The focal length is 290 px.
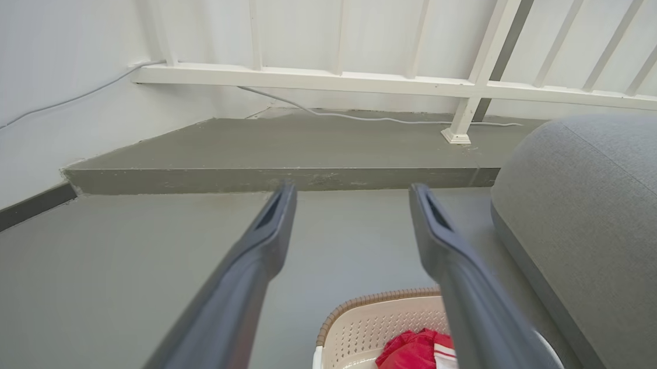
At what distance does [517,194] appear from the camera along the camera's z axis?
1.715 ft

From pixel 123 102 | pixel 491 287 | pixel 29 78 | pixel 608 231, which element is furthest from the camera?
pixel 123 102

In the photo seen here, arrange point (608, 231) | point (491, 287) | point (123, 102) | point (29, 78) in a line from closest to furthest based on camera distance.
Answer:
1. point (491, 287)
2. point (608, 231)
3. point (29, 78)
4. point (123, 102)

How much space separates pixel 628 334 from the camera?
33.1cm

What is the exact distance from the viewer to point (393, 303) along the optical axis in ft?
1.315

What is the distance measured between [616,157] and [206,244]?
72.6cm

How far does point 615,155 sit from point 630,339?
252 millimetres

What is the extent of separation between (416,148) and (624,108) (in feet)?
2.262

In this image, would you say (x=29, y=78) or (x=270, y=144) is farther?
(x=270, y=144)

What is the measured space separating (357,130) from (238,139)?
13.37 inches

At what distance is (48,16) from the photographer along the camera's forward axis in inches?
18.63

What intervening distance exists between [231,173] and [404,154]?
1.480 ft

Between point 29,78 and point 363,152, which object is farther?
point 363,152

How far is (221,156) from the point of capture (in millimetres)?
702

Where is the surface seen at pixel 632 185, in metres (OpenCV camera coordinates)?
(0.413, 0.003, 0.352)

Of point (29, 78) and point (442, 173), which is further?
point (442, 173)

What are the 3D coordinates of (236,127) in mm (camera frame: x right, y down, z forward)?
(-258, -162, 815)

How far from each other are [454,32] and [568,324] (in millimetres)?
836

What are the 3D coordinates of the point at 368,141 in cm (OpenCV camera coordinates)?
(11.3, -12.3, 80.7)

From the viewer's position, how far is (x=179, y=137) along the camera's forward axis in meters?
0.752

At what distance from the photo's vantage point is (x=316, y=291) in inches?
21.13

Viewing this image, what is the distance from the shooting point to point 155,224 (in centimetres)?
62.5

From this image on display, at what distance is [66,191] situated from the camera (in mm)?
643
